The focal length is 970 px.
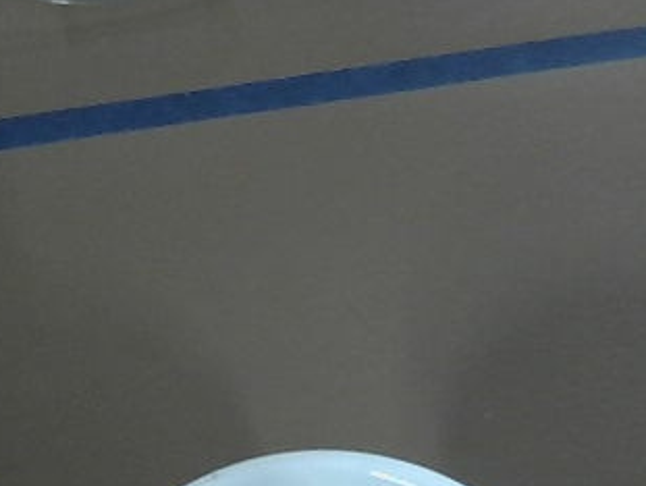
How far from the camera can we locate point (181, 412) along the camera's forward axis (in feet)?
0.915

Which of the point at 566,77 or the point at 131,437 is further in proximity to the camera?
the point at 566,77

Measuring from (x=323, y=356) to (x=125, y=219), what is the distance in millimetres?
72

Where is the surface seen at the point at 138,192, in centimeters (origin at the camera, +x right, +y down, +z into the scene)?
(-5.6, -1.5, 29.0)

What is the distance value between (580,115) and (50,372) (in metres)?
0.178

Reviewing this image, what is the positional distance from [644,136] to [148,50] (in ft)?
0.507

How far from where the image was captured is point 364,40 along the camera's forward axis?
305 millimetres

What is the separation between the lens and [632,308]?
11.62 inches

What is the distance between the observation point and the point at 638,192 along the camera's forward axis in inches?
11.89

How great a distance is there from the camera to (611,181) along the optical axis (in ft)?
0.991

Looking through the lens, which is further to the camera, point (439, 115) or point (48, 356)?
point (439, 115)

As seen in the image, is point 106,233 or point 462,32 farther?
point 462,32

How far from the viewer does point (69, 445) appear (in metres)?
0.275

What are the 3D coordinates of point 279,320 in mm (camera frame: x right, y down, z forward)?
(-13, 23, 286)

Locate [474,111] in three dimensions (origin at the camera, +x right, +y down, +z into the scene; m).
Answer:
(0.046, -0.040, 0.303)

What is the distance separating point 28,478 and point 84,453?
1.8 centimetres

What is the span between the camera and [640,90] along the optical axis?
30.8 cm

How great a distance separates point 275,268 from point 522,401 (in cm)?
8.3

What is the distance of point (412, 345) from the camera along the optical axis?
288 mm

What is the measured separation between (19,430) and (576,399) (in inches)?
6.46

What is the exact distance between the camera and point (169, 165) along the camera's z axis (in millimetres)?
293
